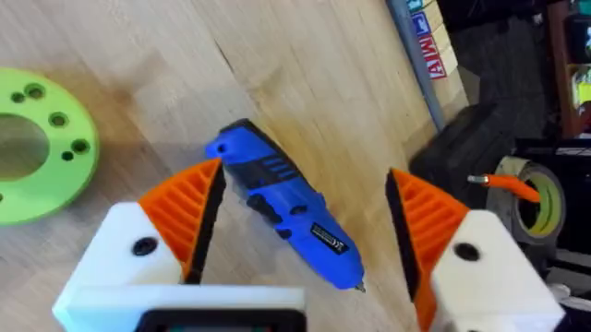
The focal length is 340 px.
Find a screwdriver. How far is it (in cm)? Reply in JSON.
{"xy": [287, 203], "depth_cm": 27.9}
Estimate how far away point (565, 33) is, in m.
1.057
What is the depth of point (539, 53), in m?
2.872
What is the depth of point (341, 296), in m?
0.371
